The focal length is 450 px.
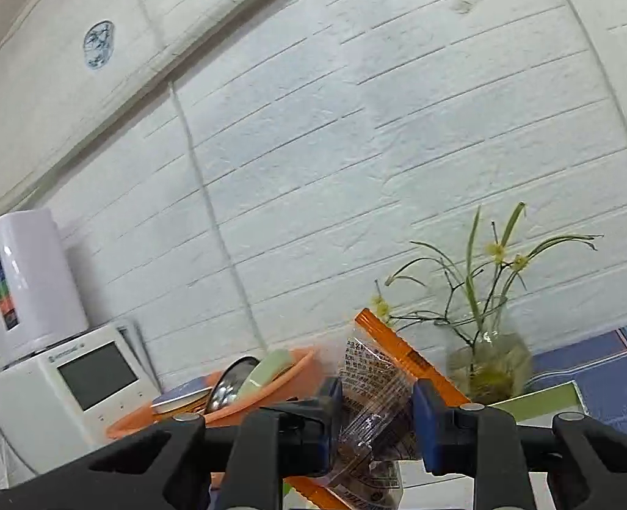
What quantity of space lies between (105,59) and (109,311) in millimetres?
556

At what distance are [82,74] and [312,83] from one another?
1.980 feet

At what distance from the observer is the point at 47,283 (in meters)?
0.82

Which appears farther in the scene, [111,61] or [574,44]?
[111,61]

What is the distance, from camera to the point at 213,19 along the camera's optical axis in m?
0.69

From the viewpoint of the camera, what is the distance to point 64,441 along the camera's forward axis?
0.73 metres

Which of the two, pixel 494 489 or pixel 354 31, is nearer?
pixel 494 489

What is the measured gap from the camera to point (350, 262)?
0.70 metres

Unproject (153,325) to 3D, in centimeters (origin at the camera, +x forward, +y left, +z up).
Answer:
(90.1, 33.6, -14.1)

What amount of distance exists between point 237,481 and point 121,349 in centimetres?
92.3

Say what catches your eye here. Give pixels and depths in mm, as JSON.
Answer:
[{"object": "white appliance", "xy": [66, 391], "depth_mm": 724}]

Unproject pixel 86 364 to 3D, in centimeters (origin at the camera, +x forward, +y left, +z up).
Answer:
(79.7, 45.1, -20.6)

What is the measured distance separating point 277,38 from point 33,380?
761 millimetres

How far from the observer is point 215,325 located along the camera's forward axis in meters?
0.83

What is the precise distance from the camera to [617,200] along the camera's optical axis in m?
0.52

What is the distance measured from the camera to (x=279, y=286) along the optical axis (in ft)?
2.50

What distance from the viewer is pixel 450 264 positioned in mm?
637

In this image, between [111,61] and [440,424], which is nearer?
[440,424]
